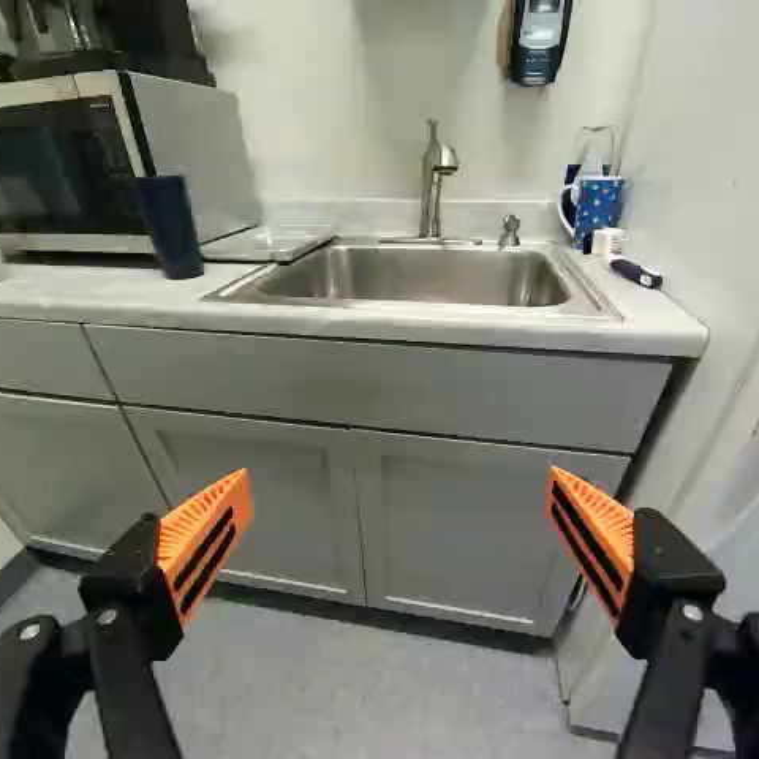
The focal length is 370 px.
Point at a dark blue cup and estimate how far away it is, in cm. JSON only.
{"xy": [169, 225], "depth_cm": 63.6}
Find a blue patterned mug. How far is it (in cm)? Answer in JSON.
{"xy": [601, 206], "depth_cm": 77.6}
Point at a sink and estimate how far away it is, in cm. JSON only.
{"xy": [421, 305], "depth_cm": 55.2}
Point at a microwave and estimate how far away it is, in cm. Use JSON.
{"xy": [49, 165], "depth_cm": 69.8}
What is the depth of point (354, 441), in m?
0.651
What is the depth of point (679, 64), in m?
0.586
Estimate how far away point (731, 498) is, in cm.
41.7
